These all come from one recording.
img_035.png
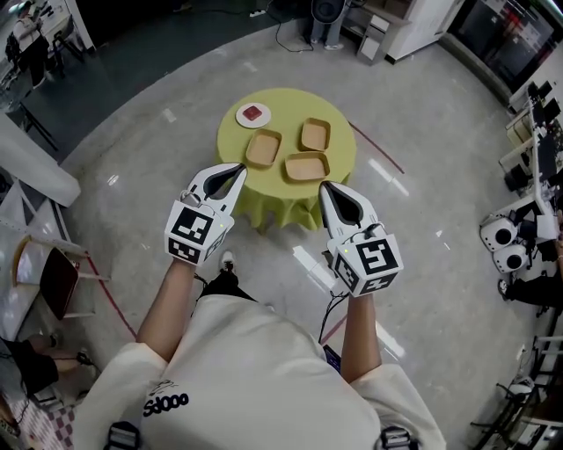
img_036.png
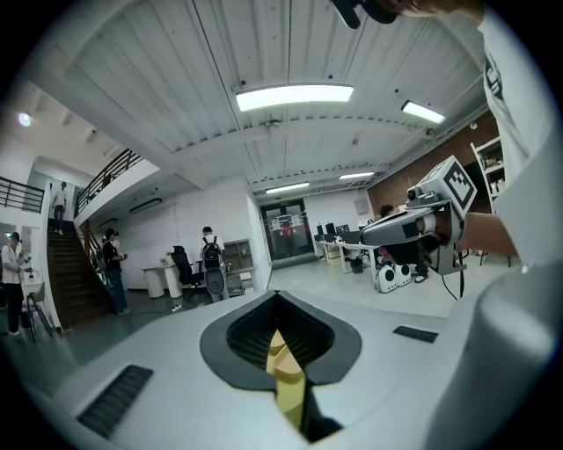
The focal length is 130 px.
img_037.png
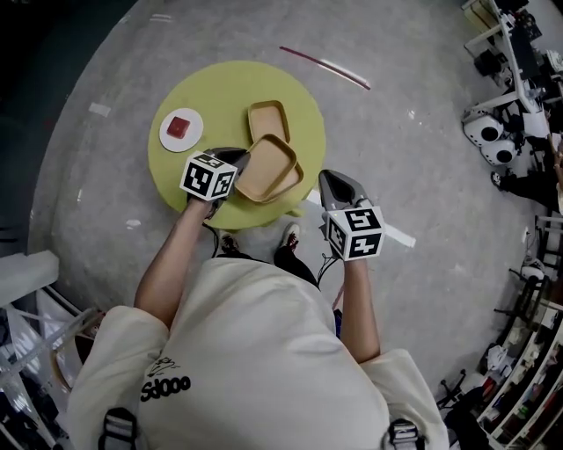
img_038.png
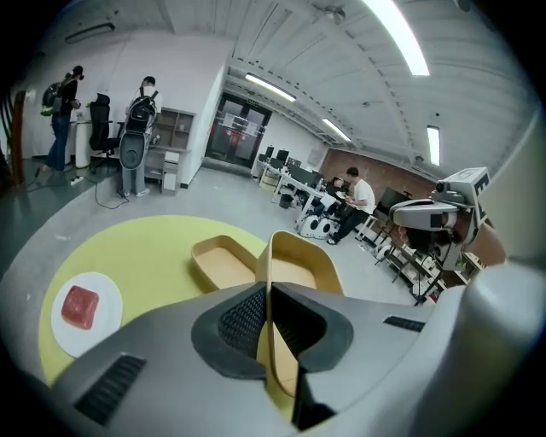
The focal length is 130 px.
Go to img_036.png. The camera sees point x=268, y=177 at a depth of 3.5 meters.
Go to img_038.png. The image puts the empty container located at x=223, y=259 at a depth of 0.3 meters.
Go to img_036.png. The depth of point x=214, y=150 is 1.7 meters.
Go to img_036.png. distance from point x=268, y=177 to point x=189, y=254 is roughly 2.8 meters
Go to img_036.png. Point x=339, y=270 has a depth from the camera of 3.3 meters.
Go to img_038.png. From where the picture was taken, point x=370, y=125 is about 2.4 meters away.
